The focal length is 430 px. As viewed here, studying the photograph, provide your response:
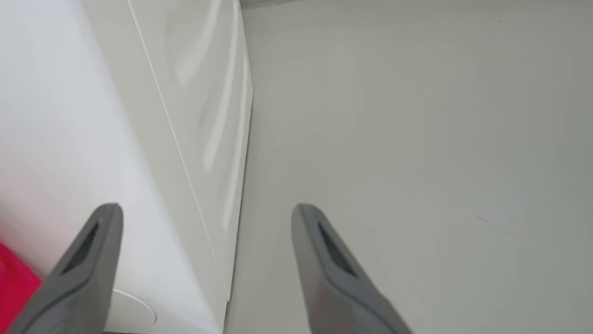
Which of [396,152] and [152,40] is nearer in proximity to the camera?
[152,40]

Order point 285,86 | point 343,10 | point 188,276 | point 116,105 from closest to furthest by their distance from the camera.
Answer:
point 116,105 < point 188,276 < point 285,86 < point 343,10

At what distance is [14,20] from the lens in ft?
0.582

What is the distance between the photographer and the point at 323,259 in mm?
91

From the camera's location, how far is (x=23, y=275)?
30.4cm

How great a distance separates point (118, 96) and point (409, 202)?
44.0 centimetres

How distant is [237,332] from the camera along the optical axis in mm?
457

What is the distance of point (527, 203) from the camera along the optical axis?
56.9cm

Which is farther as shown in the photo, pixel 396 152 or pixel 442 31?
pixel 442 31

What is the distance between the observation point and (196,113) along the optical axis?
0.362 metres

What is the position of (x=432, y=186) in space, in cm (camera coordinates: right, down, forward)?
(16.7, 2.5, 59.5)

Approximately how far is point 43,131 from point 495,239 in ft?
1.595

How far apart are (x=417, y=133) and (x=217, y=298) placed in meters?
0.397

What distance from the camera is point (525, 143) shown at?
2.105 feet

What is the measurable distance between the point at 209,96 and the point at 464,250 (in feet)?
1.084

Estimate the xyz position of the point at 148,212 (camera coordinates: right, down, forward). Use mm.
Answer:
(-100, 31, 278)

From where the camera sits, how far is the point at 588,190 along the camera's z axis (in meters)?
0.577

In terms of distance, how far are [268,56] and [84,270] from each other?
82.1cm

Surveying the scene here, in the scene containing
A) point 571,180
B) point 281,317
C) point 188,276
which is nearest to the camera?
point 188,276

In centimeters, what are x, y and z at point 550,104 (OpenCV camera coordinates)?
(34.8, -8.6, 69.2)

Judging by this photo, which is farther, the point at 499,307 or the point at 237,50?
the point at 237,50

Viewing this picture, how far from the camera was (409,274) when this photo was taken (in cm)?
50.6

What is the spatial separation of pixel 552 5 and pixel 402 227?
594 mm
